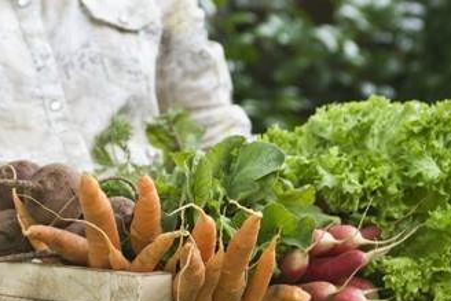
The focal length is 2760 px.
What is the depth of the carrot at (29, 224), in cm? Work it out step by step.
Opposite edges: (12, 189), (44, 253)
Real span ≈ 6.2 cm
Span in pixels = √((44 - 12)² + (253 - 189)²) = 72 px
Distance from the camera = focal length · real span / span in pixels = 2760 · 6.2 / 72 = 237.7 cm
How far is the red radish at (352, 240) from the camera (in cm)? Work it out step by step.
Opposite edges: (327, 229), (371, 242)
Real span ≈ 4.1 cm
Span in pixels = √((371 - 327)² + (242 - 229)²) = 46 px
Distance from the camera = focal length · real span / span in pixels = 2760 · 4.1 / 46 = 246.0 cm
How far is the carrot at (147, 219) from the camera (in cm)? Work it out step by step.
Opposite edges: (142, 175), (142, 251)
Real span ≈ 6.4 cm
Span in pixels = 251 - 175 = 76 px
Distance from the camera = focal length · real span / span in pixels = 2760 · 6.4 / 76 = 232.4 cm
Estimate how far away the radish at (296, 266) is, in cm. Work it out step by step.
Opposite edges: (294, 248), (294, 283)
Real span ≈ 3.0 cm
Span in pixels = 283 - 248 = 35 px
Distance from the camera = focal length · real span / span in pixels = 2760 · 3.0 / 35 = 236.6 cm
